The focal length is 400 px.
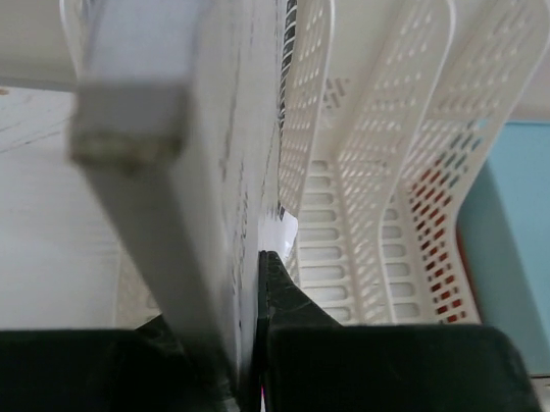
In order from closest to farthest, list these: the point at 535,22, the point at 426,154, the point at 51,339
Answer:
the point at 51,339 → the point at 535,22 → the point at 426,154

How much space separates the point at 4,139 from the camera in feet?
1.585

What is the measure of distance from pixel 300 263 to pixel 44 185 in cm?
31.4

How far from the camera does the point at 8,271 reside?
416 mm

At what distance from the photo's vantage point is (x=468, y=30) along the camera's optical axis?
34.2cm

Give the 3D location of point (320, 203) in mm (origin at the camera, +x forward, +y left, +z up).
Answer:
(487, -56, 3)

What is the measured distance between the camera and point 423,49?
11.70 inches

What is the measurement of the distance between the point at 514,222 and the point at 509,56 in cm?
13.4

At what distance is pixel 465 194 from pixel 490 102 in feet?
0.274

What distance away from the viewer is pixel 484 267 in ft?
1.194

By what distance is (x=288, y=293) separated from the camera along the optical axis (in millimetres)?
98

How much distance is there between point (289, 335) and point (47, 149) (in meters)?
0.537

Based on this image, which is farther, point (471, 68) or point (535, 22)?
point (471, 68)

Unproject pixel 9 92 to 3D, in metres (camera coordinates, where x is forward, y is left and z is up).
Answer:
(0.515, 0.348, 0.149)

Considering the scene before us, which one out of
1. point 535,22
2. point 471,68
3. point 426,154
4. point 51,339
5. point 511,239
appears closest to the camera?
point 51,339

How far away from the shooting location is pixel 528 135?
1.252 ft

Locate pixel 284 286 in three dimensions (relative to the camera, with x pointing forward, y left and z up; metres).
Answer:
(0.103, -0.002, -0.021)

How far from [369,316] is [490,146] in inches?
8.17

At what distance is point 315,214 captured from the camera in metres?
0.480

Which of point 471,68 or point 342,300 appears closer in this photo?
point 471,68

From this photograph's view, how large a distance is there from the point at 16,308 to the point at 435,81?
441 mm

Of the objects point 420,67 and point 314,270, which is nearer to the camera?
point 420,67

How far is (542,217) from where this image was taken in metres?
0.345
